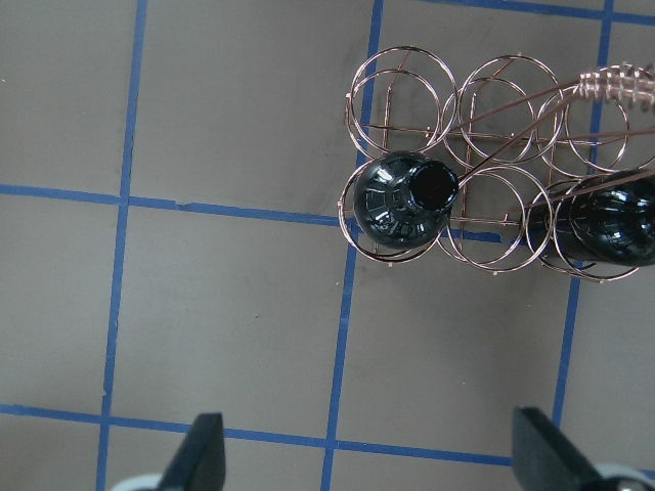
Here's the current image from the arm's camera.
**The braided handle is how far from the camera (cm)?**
17.8 cm

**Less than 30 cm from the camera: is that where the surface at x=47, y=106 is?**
no

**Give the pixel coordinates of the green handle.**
I can't see the green handle here.

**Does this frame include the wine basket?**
yes

